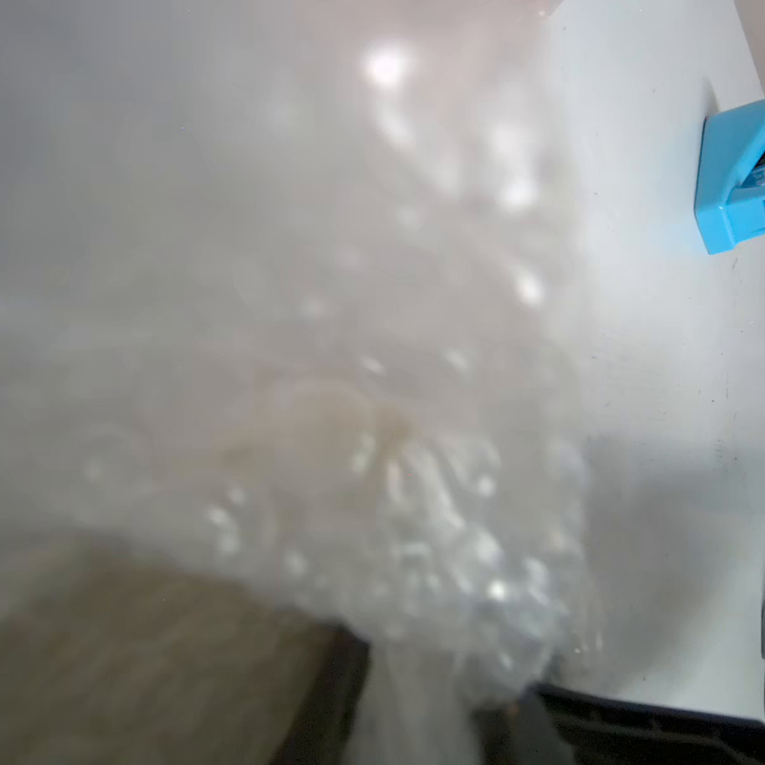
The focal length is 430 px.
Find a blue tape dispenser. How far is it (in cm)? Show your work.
Position in the image: (746, 141)
Opposite edges: (737, 244), (753, 103)
Apparent size = sqrt((753 - 737)**2 + (244 - 103)**2) = 142 px
Physical size ~ 10.1 cm
Distance from the camera = focal length * physical size / apparent size = 430 * 10.1 / 142 = 30.6 cm
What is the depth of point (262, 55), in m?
0.084
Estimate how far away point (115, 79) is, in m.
0.067
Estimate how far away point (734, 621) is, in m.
0.348
